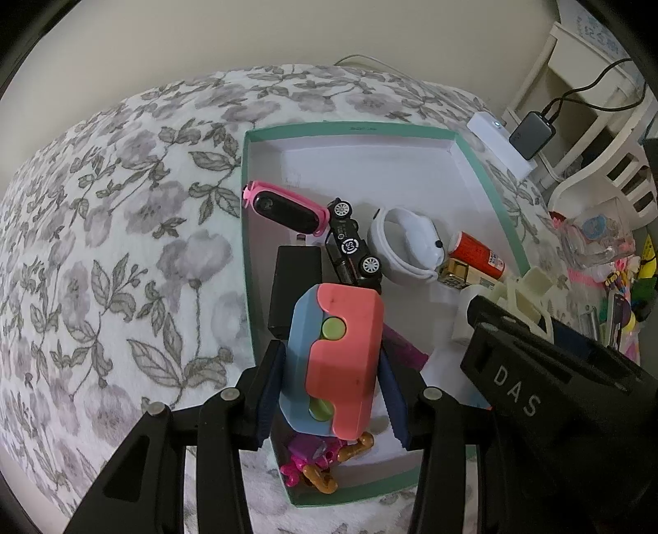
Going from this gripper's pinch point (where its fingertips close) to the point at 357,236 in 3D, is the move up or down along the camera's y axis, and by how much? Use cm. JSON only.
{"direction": "up", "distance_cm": 6.4}

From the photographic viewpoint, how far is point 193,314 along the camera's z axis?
0.17 metres

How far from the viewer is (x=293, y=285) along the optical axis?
13.9cm

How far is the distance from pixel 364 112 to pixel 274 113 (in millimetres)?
109

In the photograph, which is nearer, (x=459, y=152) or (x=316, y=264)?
(x=316, y=264)

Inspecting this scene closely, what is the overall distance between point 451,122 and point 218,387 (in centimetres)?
41.3

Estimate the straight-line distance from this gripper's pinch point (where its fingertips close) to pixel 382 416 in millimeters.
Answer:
74

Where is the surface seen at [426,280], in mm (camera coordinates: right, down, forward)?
(67, -1, 164)

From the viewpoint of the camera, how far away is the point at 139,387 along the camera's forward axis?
0.14 metres

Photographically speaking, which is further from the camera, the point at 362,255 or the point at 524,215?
the point at 524,215

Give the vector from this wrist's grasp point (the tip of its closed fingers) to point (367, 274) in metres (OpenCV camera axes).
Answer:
(0.024, -0.040, 0.022)

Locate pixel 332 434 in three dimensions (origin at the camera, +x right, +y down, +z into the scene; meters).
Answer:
(0.002, 0.066, 0.095)

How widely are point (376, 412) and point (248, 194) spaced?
17.3 centimetres

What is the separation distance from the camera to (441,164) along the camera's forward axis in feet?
0.78

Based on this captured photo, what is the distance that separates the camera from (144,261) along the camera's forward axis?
0.583ft

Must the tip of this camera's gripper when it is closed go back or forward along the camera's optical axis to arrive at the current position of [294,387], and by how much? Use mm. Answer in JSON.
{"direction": "back", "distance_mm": 28}

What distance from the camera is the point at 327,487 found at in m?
0.11

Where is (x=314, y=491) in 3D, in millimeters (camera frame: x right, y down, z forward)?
(-8, 135, 121)

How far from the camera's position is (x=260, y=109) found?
24.6cm

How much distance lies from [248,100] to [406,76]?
0.908 ft

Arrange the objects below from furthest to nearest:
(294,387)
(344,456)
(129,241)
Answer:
(129,241)
(344,456)
(294,387)

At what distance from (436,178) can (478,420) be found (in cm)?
23.3

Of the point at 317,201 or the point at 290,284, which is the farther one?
the point at 317,201

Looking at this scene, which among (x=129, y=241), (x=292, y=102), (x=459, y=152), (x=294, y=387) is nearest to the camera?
(x=294, y=387)

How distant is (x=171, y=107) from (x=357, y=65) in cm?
31.4

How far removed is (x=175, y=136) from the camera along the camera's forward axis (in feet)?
0.74

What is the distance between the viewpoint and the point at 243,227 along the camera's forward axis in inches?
6.34
